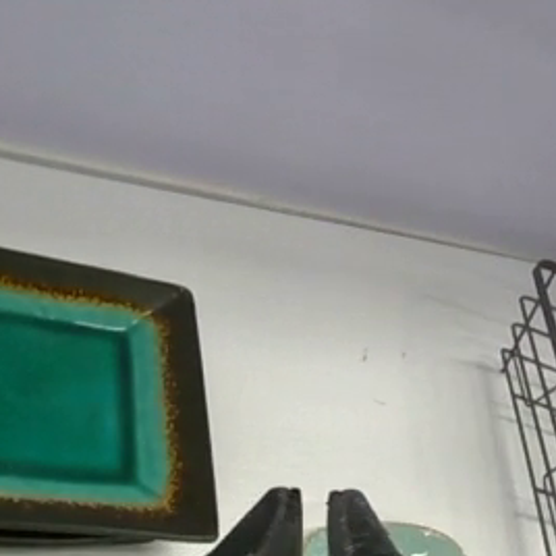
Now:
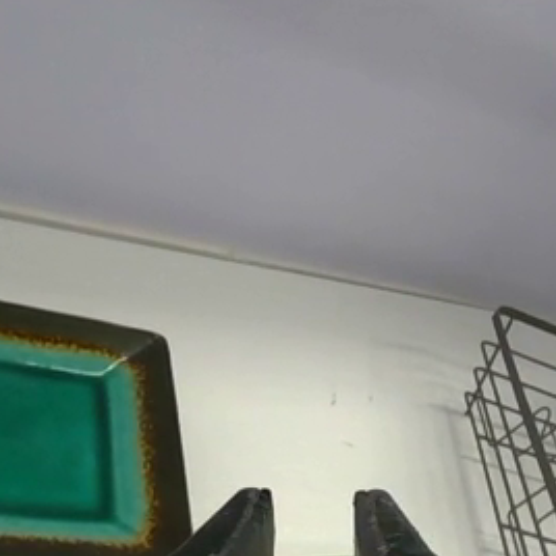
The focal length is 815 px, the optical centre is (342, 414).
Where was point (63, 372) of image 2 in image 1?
[84, 327]
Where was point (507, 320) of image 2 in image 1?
[548, 274]
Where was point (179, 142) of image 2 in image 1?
[207, 82]
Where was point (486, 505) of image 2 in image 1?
[521, 468]
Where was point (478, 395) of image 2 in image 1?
[515, 352]
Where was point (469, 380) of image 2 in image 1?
[507, 336]
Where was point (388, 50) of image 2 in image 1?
out of view
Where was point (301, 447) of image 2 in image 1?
[331, 405]
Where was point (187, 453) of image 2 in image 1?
[213, 411]
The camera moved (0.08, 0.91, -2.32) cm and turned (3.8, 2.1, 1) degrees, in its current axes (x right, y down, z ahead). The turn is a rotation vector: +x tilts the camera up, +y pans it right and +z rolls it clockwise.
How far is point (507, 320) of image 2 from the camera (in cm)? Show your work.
In image 1: (548, 274)
Lens distortion: small
Without the rotation = (548, 274) rotated by (-3.8, -2.1, -1) degrees = (513, 327)
Shift in y = 327 - 320 = 7 px, too small to triangulate
Estimated depth ≈ 98.8 cm
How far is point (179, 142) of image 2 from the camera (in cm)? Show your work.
In image 1: (207, 82)
Lens distortion: small
Without the rotation = (207, 82) rotated by (-3.8, -2.1, -1) degrees = (175, 144)
Shift in x = 175 - 179 = -4 px, too small to triangulate
Estimated depth ≈ 74.6 cm
